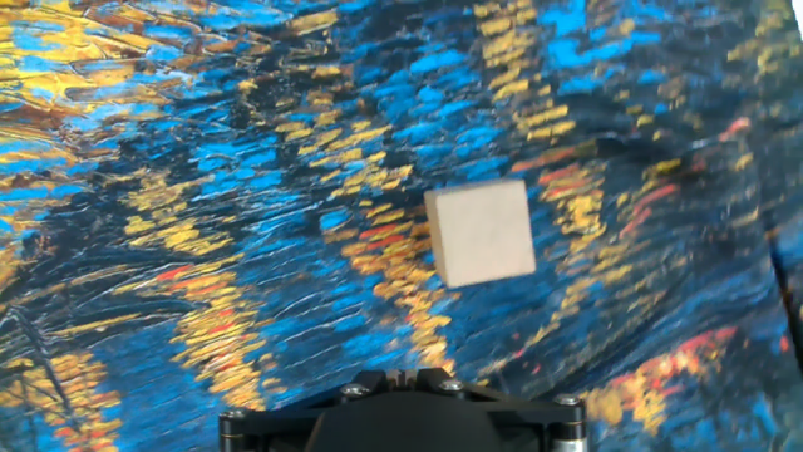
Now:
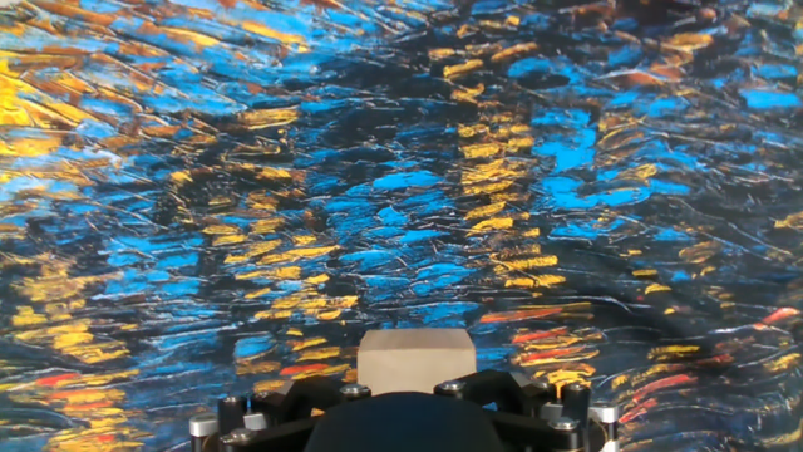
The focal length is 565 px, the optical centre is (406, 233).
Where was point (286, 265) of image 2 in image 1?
[350, 149]
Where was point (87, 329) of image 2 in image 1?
[192, 227]
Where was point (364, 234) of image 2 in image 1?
[410, 113]
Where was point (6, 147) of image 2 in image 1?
[85, 80]
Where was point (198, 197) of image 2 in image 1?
[266, 101]
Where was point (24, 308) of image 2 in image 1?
[133, 218]
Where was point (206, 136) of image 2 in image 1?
[262, 46]
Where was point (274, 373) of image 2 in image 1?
[354, 238]
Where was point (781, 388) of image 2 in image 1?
[742, 181]
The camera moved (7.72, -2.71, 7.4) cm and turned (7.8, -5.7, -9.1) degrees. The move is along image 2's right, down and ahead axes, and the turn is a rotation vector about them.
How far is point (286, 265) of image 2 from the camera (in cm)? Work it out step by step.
Same point in image 1: (350, 149)
Lens distortion: small
Corrected for the turn = (350, 149) rotated by (-7.8, 5.7, 9.1) degrees = (414, 223)
Shift in x = 414 − 286 = 128 px
Pixels from centre = 414 − 406 = 8 px
Depth = (focal length × move right − pixels from centre × move ahead) / shift = (565 × 7.72 − 8 × 7.4) / 128 = (4361.8 − 59.2) / 128 = 4302.6 / 128 = 33.6 cm
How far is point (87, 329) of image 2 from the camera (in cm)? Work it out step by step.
Same point in image 1: (192, 227)
Lens distortion: small
Corrected for the turn = (192, 227) rotated by (-7.8, 5.7, 9.1) degrees = (251, 274)
Shift in x = 251 − 87 = 164 px
Pixels from centre = 251 − 406 = -155 px
Depth = (focal length × move right − pixels from centre × move ahead) / shift = (565 × 7.72 − (-155) × 7.4) / 164 = (4361.8 − (-1147)) / 164 = 5508.8 / 164 = 33.6 cm
